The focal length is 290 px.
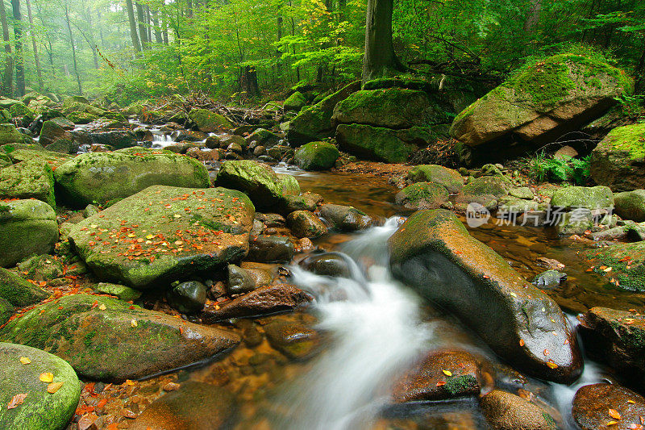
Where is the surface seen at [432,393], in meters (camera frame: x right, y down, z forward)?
(1.00, 1.61, 2.64)

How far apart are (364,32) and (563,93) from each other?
10.1m

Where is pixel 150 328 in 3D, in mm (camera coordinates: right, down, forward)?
(-1637, 1081, 2773)

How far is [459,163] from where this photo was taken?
9.23 meters

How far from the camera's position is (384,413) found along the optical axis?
264 centimetres

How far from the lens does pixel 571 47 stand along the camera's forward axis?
835cm

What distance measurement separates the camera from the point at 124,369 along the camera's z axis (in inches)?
102

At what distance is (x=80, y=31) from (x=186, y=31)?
36.3 m

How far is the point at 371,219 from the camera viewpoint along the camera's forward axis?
6.40m

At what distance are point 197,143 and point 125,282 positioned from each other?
10929 mm

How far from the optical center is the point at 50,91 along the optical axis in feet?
104

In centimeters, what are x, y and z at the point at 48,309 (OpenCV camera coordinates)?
(-257, 88, 274)

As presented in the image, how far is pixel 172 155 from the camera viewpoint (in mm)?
5820

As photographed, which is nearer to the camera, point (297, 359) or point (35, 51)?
point (297, 359)

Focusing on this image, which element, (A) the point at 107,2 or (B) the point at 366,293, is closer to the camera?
(B) the point at 366,293

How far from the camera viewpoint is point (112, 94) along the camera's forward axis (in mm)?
25844

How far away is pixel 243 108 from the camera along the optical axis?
17.0 meters

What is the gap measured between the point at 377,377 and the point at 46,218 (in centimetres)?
454

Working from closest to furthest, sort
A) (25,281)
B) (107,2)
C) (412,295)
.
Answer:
(25,281), (412,295), (107,2)

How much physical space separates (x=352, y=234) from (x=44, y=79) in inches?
1710

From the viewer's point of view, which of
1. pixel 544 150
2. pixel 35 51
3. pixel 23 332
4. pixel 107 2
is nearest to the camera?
pixel 23 332

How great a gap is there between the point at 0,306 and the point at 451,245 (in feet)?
15.6

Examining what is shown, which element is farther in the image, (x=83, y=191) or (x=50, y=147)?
(x=50, y=147)
